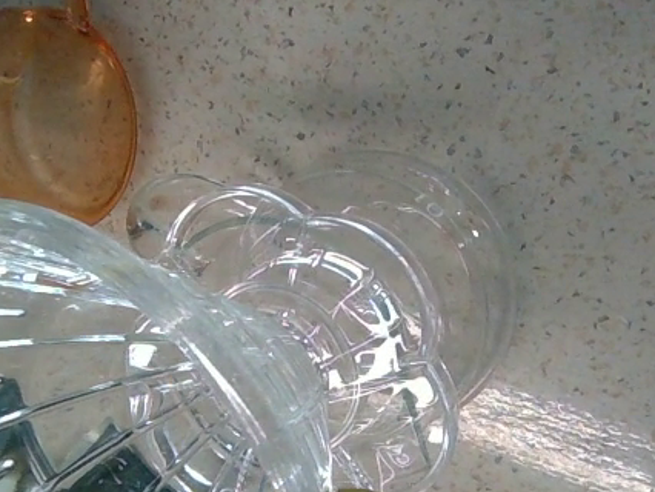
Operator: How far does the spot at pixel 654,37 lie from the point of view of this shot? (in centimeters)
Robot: Around 19.5 cm
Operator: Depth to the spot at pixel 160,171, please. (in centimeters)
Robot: Around 28.6 cm
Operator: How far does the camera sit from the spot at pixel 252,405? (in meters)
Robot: Around 0.074 m
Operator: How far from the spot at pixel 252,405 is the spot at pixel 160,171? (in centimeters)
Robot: Around 22.9 cm
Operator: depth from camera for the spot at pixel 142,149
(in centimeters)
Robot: Around 28.8 cm
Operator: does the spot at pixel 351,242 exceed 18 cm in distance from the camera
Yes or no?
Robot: Yes
